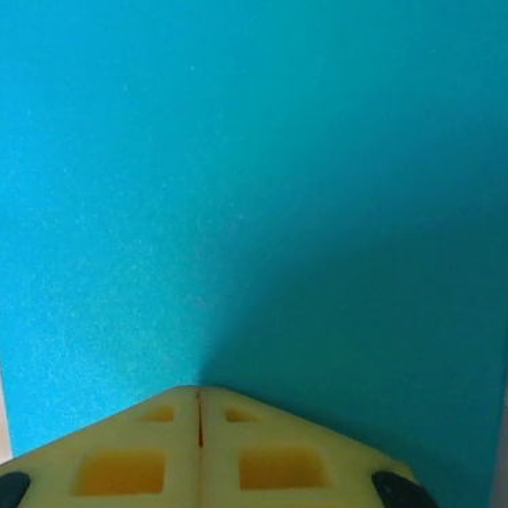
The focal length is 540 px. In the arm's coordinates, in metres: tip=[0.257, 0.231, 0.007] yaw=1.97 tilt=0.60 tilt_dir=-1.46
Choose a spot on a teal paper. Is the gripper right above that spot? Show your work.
Teal paper: at (254, 99)
Spot straight below the gripper: (199, 416)
Gap right in the image ≈ 0.011 m
Gap up in the image ≈ 0.055 m
Image right, in the arm's axes = (cos(yaw), sin(yaw)) = (cos(1.97), sin(1.97)) = (-0.389, 0.921)
Image up, in the arm's axes = (-sin(yaw), cos(yaw)) = (-0.921, -0.389)
Move = gap right × image right + gap up × image up = 0.011 × (-0.389, 0.921) + 0.055 × (-0.921, -0.389) = (-0.055, -0.011) m
Target = tip + move = (0.257, 0.231) + (-0.055, -0.011) = (0.202, 0.220) m
Length of the move = √((-0.055)² + (-0.011)²) = 0.056 m
Lined up (within 0.02 m)? 0.056 ≥ 0.02, so no
